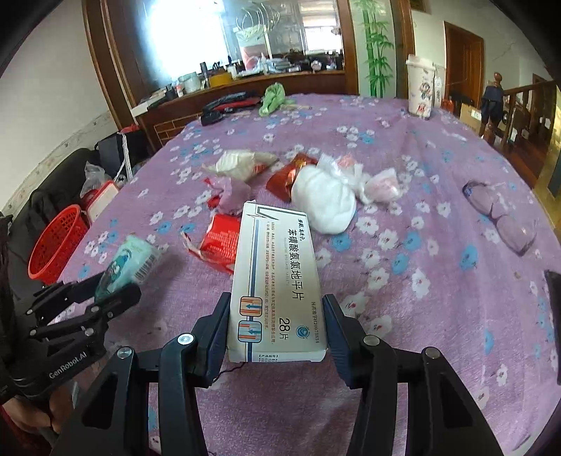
Can you tell how far the white medicine box @ (277, 267) is from the camera in centimeters?
12.4 cm.
From the camera, how far is pixel (336, 66) in centimeters?
About 63.2 cm.
Need depth of pixel (126, 188) from the camera. I need it in centimeters.
Close to 37.7 cm.
how far apart the white medicine box @ (277, 267) and pixel (295, 349)
I need it in centimeters.
Approximately 4.8 cm.
Distance between pixel (193, 349) and pixel (126, 188) please
I need it in centimeters.
Around 45.7 cm.
Check whether the distance from the camera to pixel (295, 349) is below 15 cm. Return a boolean.
true
If I'm looking through this camera, how far away is pixel (379, 209) in centimeters?
Roughly 21.8 cm.
So which is further, pixel (221, 277) or pixel (193, 349)?
Pixel (221, 277), by depth.
